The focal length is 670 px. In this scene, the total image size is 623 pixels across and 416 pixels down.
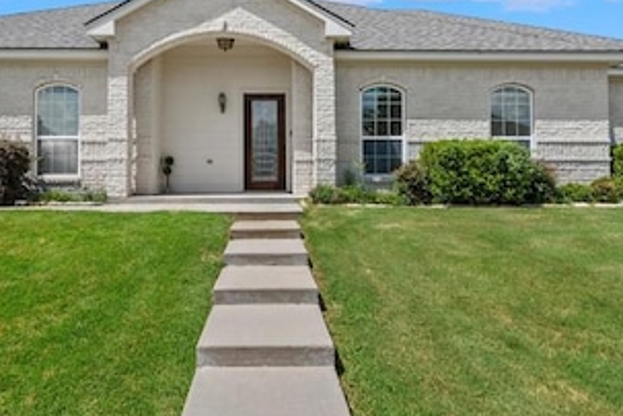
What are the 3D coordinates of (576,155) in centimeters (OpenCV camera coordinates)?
(616, -126, 1607)

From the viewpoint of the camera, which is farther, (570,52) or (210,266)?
(570,52)

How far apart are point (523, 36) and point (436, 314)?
40.9ft

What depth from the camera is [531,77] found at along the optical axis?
15882mm

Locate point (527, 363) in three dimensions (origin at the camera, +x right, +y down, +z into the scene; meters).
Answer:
(1.64, 1.17, 5.35)

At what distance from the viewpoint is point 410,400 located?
181 inches

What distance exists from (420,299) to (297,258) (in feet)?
5.73

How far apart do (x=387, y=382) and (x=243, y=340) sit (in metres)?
1.14

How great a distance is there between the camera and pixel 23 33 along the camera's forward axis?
15.2 meters

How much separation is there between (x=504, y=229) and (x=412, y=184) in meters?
3.57

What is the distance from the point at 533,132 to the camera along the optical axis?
15.9m

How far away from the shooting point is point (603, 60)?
15848 mm

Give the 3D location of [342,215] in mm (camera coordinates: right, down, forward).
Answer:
(494, 100, 11250)

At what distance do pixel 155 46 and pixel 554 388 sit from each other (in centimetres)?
1137

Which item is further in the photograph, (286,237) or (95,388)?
(286,237)

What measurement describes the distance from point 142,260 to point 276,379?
335cm

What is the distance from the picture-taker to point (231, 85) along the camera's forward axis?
15893mm

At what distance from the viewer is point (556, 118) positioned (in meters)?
16.0

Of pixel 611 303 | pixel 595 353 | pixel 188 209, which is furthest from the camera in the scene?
pixel 188 209

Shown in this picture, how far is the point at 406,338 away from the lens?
5.71 meters

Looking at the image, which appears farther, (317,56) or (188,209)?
(317,56)

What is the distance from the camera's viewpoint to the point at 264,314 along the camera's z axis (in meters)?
6.04

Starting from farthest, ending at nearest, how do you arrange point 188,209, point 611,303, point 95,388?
point 188,209
point 611,303
point 95,388
